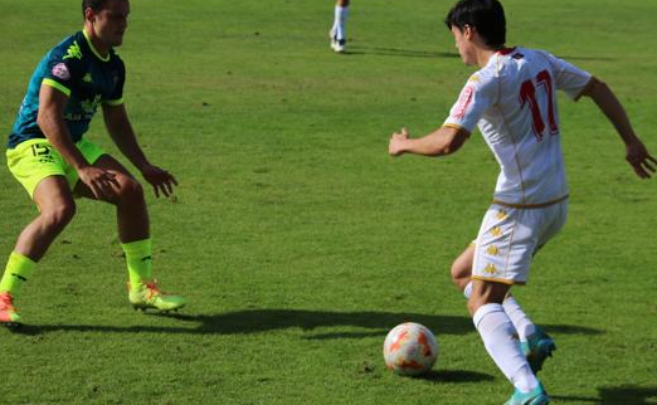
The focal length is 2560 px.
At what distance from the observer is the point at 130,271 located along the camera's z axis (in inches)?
686

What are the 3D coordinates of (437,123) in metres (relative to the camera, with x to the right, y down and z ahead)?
(1.32, -0.95, 31.03)

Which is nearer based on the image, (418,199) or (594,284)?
(594,284)

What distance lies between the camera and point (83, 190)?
17.5 metres

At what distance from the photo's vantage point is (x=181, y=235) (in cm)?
2138

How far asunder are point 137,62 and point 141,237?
73.2 feet

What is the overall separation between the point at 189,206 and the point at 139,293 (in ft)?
19.6

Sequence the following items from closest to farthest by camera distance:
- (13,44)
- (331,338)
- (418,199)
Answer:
(331,338), (418,199), (13,44)

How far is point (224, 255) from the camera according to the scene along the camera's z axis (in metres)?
20.2

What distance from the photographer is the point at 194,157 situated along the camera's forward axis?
88.8 ft

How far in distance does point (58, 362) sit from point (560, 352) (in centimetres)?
309

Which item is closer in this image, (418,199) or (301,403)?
(301,403)

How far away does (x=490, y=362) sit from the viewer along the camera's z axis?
15435 mm

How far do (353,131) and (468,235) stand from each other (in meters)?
8.56

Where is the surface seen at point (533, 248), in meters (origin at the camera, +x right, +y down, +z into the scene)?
(1.11, 0.25, 13.88)

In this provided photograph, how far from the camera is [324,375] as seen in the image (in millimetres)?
14960

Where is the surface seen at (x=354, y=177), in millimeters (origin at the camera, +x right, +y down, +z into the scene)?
(259, -246, 25687)

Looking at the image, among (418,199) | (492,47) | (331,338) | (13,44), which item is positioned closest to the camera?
(492,47)

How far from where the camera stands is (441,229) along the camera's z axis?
867 inches

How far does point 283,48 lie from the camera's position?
43285 millimetres

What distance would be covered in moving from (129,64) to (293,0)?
18.5 meters

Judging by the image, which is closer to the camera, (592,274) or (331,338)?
(331,338)

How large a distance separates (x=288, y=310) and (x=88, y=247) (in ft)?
11.4
